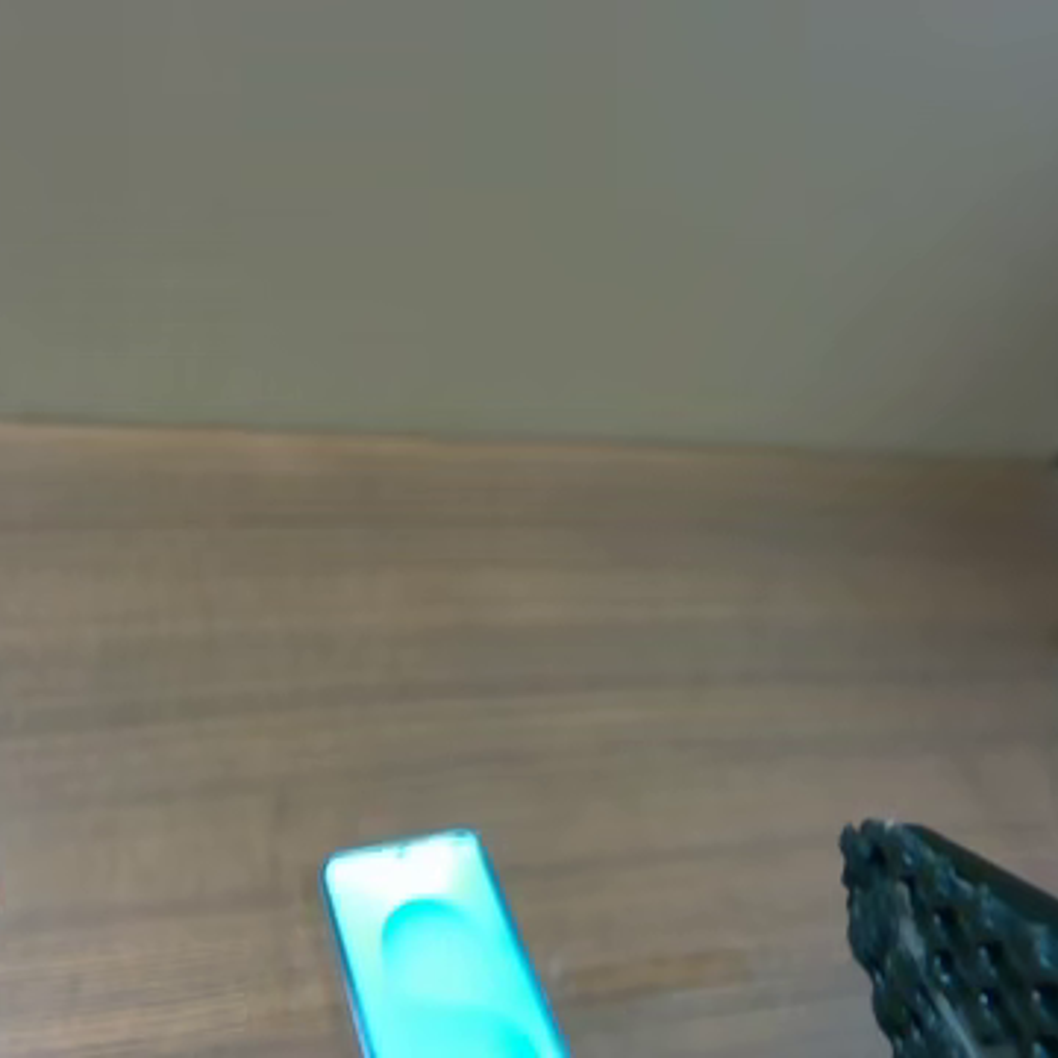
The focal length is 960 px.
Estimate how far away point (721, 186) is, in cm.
58.3
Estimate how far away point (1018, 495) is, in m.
0.754
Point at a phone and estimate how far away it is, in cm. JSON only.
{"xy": [439, 971], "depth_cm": 35.9}
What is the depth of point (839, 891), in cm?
42.9
